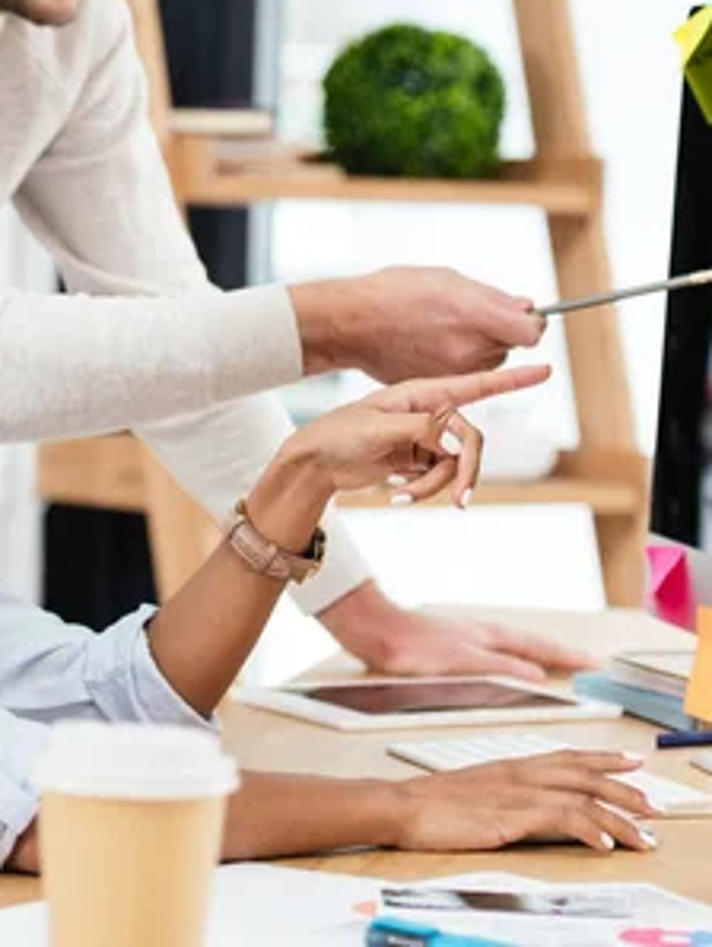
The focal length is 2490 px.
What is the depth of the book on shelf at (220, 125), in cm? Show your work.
Edge pixels: (168, 122), (274, 124)
Actual size ≈ 14.1 cm
Apparent size = sqrt((274 - 168)^2 + (124 - 122)^2) = 106 px
Depth = focal length * actual size / apparent size = 2490 * 14.1 / 106 = 331.2 cm
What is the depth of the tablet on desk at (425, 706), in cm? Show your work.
Edge pixels: (246, 706), (592, 699)
Actual size ≈ 25.5 cm
Apparent size = sqrt((592 - 246)^2 + (706 - 699)^2) = 346 px
Depth = focal length * actual size / apparent size = 2490 * 25.5 / 346 = 183.5 cm
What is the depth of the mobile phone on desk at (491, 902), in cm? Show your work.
Edge pixels: (381, 898), (633, 904)
Actual size ≈ 12.2 cm
Apparent size = sqrt((633 - 381)^2 + (904 - 898)^2) = 252 px
Depth = focal length * actual size / apparent size = 2490 * 12.2 / 252 = 120.5 cm
